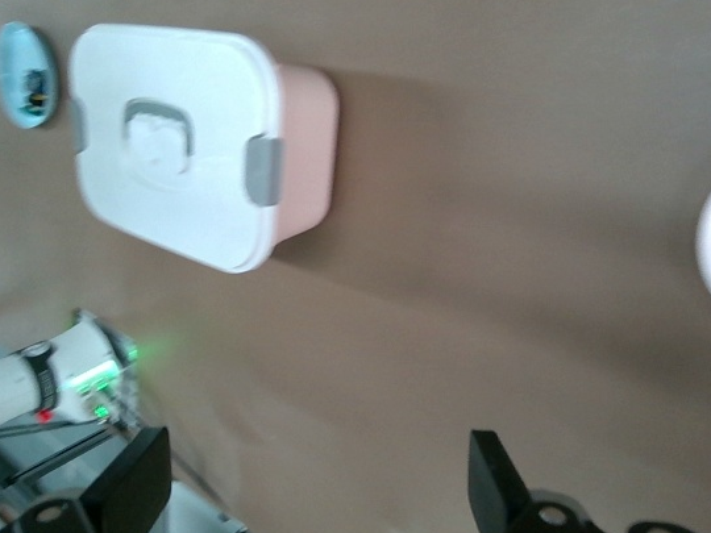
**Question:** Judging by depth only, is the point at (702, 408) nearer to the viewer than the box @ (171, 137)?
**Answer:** yes

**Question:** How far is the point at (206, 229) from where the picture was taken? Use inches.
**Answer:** around 21.6 in

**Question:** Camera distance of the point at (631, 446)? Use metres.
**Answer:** around 0.509 m

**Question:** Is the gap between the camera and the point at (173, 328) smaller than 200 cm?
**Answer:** yes

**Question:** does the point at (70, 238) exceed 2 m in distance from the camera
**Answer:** no

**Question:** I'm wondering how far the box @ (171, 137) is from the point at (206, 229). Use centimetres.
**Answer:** around 10.6 cm

